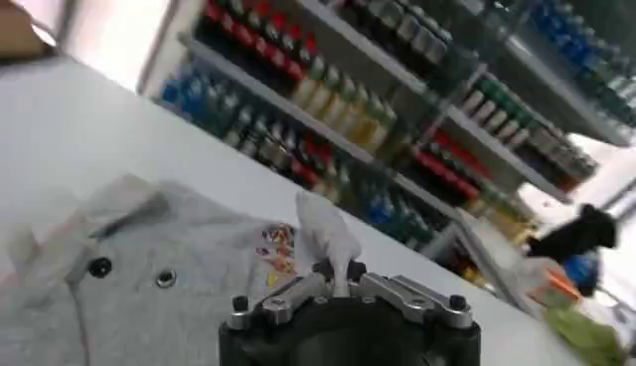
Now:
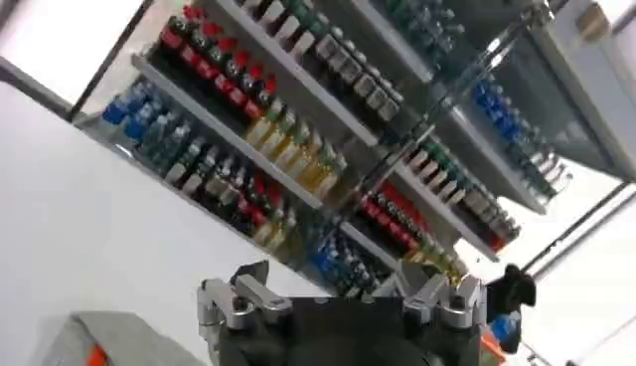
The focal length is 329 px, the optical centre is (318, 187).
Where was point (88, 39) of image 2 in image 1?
[137, 25]
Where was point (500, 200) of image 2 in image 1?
[571, 136]
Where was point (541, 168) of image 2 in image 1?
[623, 93]
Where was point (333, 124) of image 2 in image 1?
[377, 76]
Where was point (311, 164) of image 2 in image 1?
[359, 119]
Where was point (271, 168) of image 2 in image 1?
[320, 128]
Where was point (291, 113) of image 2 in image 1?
[334, 69]
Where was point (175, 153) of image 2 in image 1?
[227, 123]
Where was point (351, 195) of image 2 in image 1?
[402, 147]
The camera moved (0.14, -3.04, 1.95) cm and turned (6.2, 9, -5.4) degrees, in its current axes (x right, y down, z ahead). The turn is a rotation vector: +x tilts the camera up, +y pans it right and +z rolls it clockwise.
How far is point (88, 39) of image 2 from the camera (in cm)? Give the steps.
Same point in image 1: (137, 25)
Lens distortion: small
Without the rotation = (137, 25) rotated by (-6.2, -9, 5.4) degrees = (91, 34)
Parallax in y = 34 - 39 = -5 px, too small to triangulate
Estimated depth ≈ 160.5 cm
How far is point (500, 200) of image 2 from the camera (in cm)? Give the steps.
Same point in image 1: (571, 136)
Lens distortion: small
Without the rotation = (571, 136) rotated by (-6.2, -9, 5.4) degrees = (497, 194)
Parallax in y = 194 - 200 = -6 px, too small to triangulate
Estimated depth ≈ 211.3 cm
